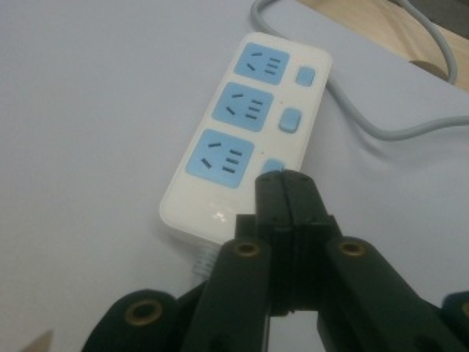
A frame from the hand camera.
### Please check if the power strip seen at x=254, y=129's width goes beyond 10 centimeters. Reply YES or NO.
NO

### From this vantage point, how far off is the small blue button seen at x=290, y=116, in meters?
0.213 meters from the camera.

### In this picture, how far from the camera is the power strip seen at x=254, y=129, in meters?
About 0.208 meters from the camera.

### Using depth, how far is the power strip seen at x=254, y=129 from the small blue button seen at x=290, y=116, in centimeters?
Around 2.7 centimeters, point to point.

